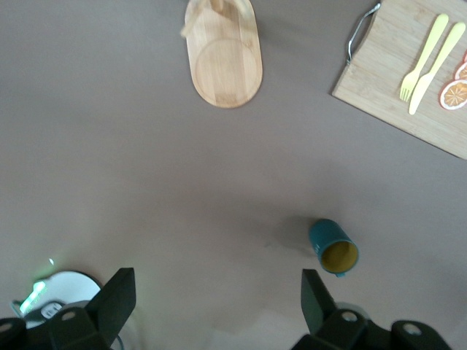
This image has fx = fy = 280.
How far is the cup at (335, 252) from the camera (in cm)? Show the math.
Actual size ≈ 11.7 cm
Endpoints: (313, 226), (350, 269)
Apparent size = √((350 - 313)² + (269 - 226)²) = 57 px
Depth = focal length × actual size / apparent size = 280 × 11.7 / 57 = 57.5 cm
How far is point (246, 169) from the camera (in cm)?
61.7
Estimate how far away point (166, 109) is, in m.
0.58
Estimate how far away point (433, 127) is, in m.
0.58
